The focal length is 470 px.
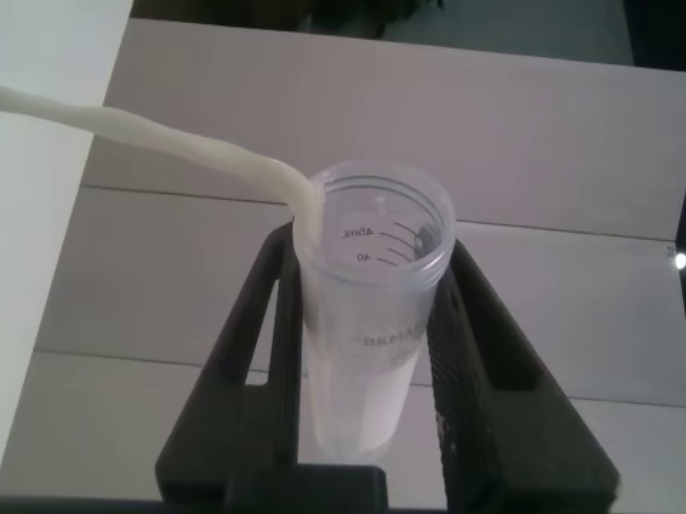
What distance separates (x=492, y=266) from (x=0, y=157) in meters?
1.04

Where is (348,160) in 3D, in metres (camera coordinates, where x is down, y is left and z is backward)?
(-0.227, -0.011, -1.097)

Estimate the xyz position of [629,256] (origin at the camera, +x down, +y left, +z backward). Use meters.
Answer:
(-0.001, -0.708, -1.169)

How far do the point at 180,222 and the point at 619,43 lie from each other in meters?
3.77

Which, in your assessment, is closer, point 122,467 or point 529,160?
point 122,467

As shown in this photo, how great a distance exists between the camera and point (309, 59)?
1074 millimetres

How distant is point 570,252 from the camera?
3.785 ft

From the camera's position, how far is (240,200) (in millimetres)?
1089

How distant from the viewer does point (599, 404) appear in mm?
1088

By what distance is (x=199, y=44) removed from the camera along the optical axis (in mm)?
1059

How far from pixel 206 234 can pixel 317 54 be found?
1.609ft

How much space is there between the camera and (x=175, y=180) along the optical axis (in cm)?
107.9

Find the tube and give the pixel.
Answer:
(368,309)

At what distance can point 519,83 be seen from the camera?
43.98 inches

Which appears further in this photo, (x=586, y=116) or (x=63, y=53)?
(x=586, y=116)

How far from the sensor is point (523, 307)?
1119 millimetres

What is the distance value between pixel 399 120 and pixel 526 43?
2889mm

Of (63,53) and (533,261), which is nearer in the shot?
(63,53)
